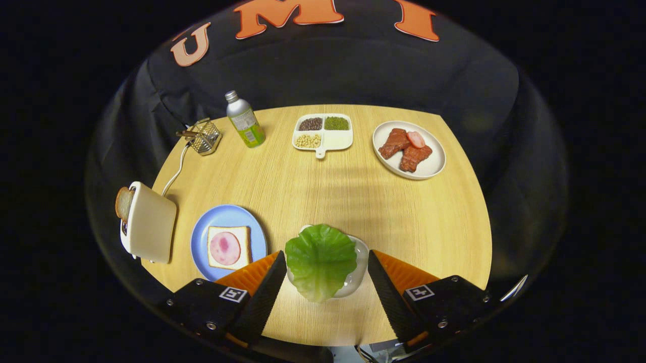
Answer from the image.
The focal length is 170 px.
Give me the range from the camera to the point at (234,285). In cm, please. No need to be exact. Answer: It's roughly 8 centimetres from the lens.
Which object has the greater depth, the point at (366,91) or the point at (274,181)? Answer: That's the point at (366,91).
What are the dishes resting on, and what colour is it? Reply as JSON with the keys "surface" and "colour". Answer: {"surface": "table", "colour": "light brown"}
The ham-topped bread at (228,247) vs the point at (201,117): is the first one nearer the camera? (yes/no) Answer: yes
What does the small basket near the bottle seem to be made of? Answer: It seems to be made of metal wire.
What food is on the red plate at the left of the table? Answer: The plate at the left is blue, not red, and it holds a slice of bread topped with a round pink slice that looks like ham.
